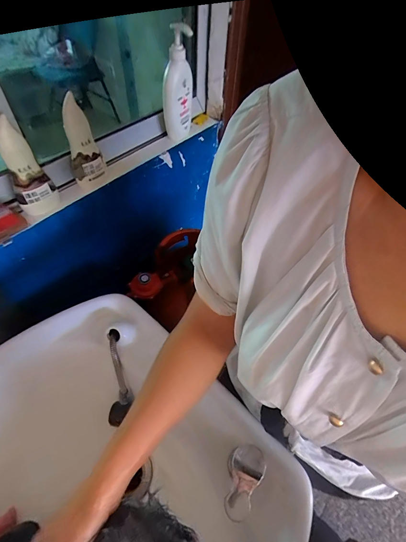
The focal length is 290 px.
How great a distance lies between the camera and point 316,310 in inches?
8.86

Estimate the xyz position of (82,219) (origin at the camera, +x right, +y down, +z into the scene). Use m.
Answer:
(-0.275, -0.117, 0.659)

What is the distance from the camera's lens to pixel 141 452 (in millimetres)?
326

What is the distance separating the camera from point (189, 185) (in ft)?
3.04

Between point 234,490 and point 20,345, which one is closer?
point 234,490

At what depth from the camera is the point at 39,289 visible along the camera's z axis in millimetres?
668

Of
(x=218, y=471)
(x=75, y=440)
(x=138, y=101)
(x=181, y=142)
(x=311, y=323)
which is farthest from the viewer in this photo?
(x=138, y=101)

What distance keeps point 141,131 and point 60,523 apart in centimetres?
76.3

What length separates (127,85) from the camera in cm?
222.1

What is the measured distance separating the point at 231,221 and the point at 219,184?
0.104ft

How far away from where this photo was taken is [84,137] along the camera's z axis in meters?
0.64

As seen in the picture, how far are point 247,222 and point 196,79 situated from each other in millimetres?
732

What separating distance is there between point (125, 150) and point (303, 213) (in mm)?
640

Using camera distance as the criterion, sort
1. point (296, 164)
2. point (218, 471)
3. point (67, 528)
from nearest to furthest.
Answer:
point (296, 164), point (67, 528), point (218, 471)

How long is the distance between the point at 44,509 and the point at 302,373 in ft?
1.97

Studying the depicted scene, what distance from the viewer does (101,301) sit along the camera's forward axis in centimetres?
64.3

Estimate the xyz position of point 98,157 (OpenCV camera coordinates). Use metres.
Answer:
(-0.225, -0.244, 0.623)

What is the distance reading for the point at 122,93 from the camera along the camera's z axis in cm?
215.8

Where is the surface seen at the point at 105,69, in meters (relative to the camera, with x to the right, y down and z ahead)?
(-0.695, -1.427, 2.055)

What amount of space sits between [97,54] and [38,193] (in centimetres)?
192.8

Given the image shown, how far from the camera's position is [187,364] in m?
0.36

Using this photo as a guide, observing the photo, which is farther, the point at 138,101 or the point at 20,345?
the point at 138,101

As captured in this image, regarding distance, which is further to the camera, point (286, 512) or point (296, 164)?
point (286, 512)
